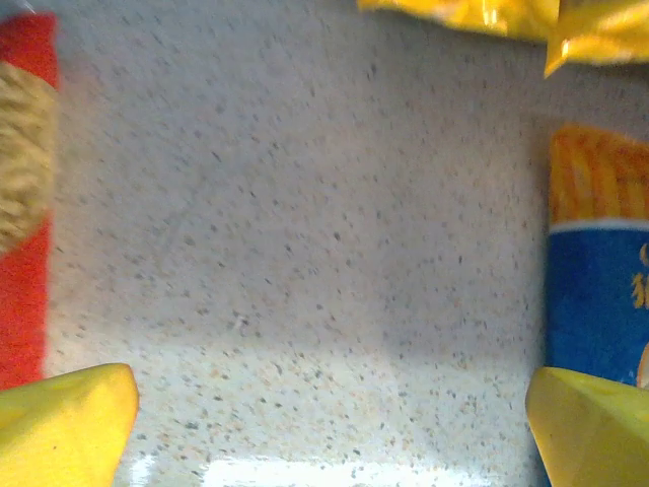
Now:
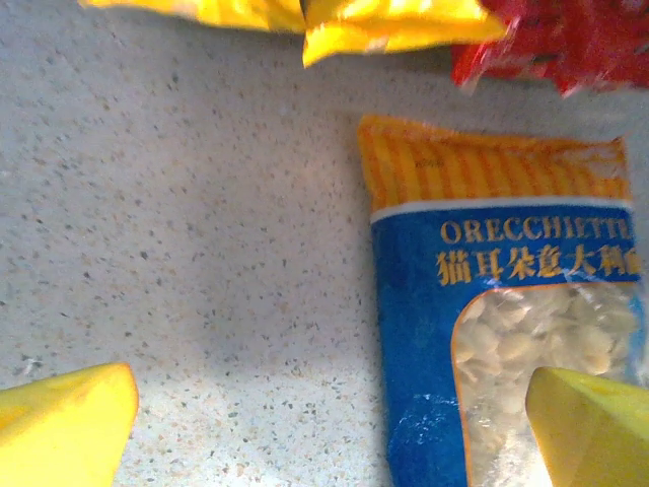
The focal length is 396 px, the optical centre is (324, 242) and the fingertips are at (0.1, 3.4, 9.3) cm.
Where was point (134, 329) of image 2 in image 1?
[324, 303]
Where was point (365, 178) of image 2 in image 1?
[553, 186]
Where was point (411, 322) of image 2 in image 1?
[593, 337]
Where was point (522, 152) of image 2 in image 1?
out of view
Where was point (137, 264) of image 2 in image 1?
[330, 243]
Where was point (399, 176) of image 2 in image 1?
[596, 189]
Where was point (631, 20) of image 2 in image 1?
out of view
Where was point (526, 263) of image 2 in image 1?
out of view
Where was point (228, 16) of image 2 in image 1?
[470, 18]
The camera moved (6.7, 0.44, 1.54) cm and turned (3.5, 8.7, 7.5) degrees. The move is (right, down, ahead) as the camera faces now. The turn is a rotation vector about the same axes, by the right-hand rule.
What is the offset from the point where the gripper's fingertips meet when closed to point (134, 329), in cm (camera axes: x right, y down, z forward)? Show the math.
In image 1: (324, 303)
Lens distortion: small
With the camera's turn undone = (324, 303) rotated by (-3.5, -8.7, -7.5) degrees = (273, 332)
Disparity in x = 273 - 134 = 139 px
Pixels from centre = 273 - 324 = -51 px
Depth = (focal length * move right - pixels from centre * move ahead) / disparity = (396 * 6.7 - (-51) * 1.54) / 139 = (2653.2 - (-78.54)) / 139 = 2731.74 / 139 = 19.7 cm
Right of the camera = (x - centre x) * depth / focal length = (134 - 324) * 19.7 / 396 = -9.5 cm
Down from the camera = (y - centre y) * depth / focal length = (329 - 242) * 19.7 / 396 = 4.3 cm
Offset = (right, down, depth) - fingertips = (-9.5, 4.3, 19.7) - (0.1, 3.4, 9.3) = (-9.6, 0.9, 10.4) cm
Would closing now pinch that exact spot? no
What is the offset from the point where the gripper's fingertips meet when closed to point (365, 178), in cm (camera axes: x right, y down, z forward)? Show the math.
In image 1: (553, 186)
Lens distortion: small
With the camera's turn undone = (553, 186) rotated by (-3.5, -8.7, -7.5) degrees = (471, 190)
Disparity in x = 471 - 365 = 106 px
Pixels from centre = 471 - 324 = 147 px
Depth = (focal length * move right - pixels from centre * move ahead) / disparity = (396 * 6.7 - 147 * 1.54) / 106 = (2653.2 - 226.38) / 106 = 2426.82 / 106 = 22.9 cm
Right of the camera = (x - centre x) * depth / focal length = (365 - 324) * 22.9 / 396 = 2.4 cm
Down from the camera = (y - centre y) * depth / focal length = (178 - 242) * 22.9 / 396 = -3.7 cm
Offset = (right, down, depth) - fingertips = (2.4, -3.7, 22.9) - (0.1, 3.4, 9.3) = (2.3, -7.1, 13.6) cm
Would closing now pinch that exact spot? no
